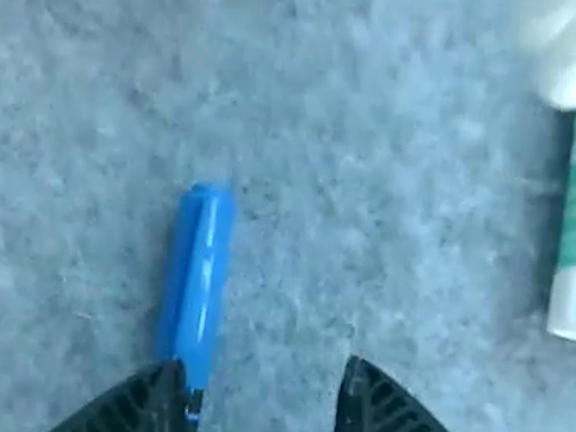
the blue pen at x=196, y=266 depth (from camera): 5.2 inches
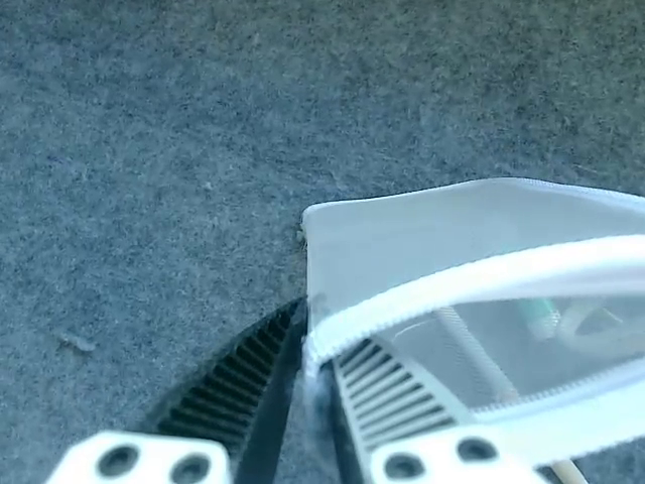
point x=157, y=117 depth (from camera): 12.7 inches
